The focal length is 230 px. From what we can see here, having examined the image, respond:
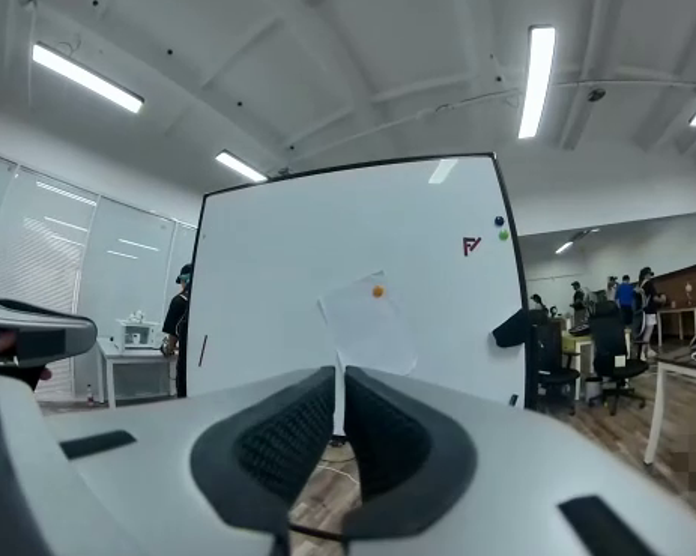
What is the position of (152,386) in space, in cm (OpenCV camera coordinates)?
(-268.2, 160.1, 242.9)

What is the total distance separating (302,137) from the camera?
3177 mm

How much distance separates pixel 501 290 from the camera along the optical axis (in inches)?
24.00

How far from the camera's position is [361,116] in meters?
2.804

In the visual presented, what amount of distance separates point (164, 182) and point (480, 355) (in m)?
4.078

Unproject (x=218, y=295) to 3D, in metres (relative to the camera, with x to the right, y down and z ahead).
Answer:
(-0.499, 0.075, 0.806)

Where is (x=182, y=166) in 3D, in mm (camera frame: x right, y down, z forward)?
(-2671, -1762, 2868)

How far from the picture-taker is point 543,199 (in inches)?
126.35

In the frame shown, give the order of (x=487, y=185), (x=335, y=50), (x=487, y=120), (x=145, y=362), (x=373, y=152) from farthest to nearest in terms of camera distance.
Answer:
(x=373, y=152) → (x=487, y=120) → (x=145, y=362) → (x=335, y=50) → (x=487, y=185)

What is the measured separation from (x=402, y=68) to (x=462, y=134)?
4.974 feet

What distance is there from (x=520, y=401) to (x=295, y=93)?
348.6 centimetres

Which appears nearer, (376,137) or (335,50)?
(335,50)

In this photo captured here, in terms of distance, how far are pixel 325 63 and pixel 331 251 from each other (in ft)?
8.676

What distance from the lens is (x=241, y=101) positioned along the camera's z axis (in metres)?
2.333

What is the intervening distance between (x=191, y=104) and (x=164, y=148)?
3.113 ft

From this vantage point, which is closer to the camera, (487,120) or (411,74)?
(411,74)

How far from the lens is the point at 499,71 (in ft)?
5.829

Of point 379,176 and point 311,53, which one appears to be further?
point 311,53

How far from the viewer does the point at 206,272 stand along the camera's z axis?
0.837 meters

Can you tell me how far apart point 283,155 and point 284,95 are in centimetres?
125.5

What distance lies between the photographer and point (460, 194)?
67.6 cm

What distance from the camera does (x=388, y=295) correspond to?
67.7 centimetres

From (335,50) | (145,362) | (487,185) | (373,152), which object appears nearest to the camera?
(487,185)
